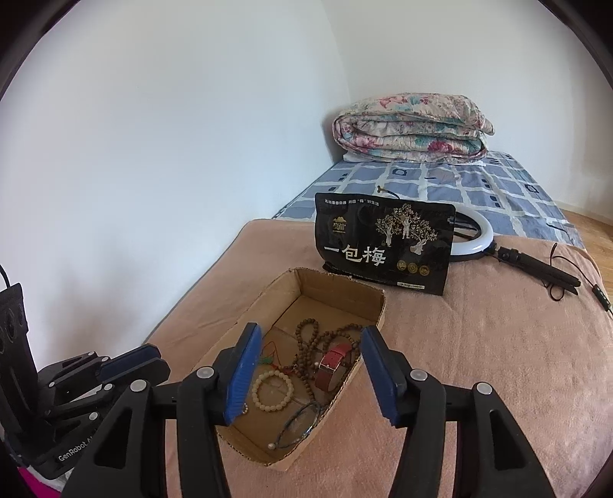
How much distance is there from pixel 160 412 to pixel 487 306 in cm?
41.5

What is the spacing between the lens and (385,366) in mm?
83

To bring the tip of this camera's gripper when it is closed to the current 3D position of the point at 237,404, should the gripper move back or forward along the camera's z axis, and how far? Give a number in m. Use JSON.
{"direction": "back", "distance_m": 0.056}

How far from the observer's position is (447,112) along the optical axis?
0.678 metres

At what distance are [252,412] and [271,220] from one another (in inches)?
19.87

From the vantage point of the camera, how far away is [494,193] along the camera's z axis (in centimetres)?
58.6

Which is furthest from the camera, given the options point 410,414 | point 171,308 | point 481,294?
point 171,308

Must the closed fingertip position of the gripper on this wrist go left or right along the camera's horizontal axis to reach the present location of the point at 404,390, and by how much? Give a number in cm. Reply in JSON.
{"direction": "right", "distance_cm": 3.4}

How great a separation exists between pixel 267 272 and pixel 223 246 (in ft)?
0.636

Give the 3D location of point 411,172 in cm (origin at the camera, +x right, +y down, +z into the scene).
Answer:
(41.0, -37.4, 82.2)

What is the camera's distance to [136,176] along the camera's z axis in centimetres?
35.8

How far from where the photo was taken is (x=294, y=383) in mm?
287

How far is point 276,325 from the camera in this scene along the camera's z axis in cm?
36.8

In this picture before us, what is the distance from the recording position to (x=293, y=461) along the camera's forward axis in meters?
0.199

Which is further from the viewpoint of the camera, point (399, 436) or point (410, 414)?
point (399, 436)

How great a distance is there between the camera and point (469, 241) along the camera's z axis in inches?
14.64

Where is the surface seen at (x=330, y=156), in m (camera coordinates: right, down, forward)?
(0.112, -0.545, 1.074)

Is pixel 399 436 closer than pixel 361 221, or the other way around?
pixel 399 436

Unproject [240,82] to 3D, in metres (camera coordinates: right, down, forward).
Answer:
(-0.200, -0.542, 0.518)

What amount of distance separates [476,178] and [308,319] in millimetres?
831

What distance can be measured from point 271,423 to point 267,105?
32.75 inches

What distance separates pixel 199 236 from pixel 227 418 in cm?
53.9

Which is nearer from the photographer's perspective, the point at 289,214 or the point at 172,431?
the point at 172,431

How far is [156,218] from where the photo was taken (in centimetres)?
42.2

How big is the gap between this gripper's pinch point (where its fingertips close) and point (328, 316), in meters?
0.240

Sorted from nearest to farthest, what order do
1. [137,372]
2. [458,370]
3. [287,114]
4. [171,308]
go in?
[137,372]
[458,370]
[171,308]
[287,114]

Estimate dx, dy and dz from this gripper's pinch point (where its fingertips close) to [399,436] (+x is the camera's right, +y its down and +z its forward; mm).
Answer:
(102, 156, 72)
